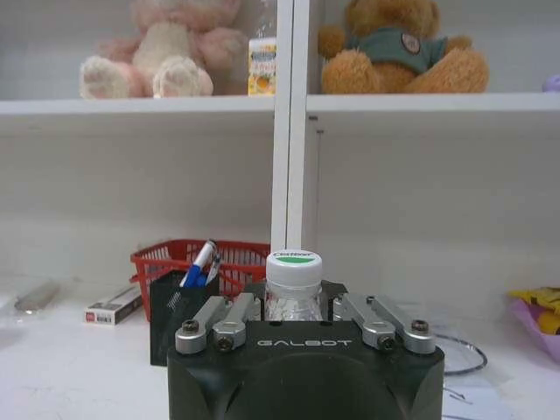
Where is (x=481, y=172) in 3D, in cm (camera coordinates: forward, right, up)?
(59.3, 35.9, 6.9)

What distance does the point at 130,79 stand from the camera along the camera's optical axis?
50.1cm

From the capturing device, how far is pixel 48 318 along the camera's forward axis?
1.877 ft

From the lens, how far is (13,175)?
776 mm

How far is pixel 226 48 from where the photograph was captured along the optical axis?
539 mm

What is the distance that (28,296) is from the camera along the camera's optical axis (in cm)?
63.0

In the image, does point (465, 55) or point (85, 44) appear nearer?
point (465, 55)

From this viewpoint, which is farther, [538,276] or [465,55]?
[538,276]

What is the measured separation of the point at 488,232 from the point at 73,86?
0.871 meters

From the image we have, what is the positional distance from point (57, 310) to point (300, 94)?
1.841ft

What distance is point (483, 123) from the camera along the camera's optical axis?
450mm

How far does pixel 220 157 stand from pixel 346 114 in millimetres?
325

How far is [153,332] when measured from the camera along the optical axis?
1.436 feet

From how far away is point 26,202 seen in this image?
776 millimetres

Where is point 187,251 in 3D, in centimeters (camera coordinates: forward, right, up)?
(69.2, -17.8, -7.9)

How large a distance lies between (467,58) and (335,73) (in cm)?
15.7

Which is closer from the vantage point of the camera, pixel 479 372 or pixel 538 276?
pixel 479 372

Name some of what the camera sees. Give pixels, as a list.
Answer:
- small green-lidded jar (294, 277)
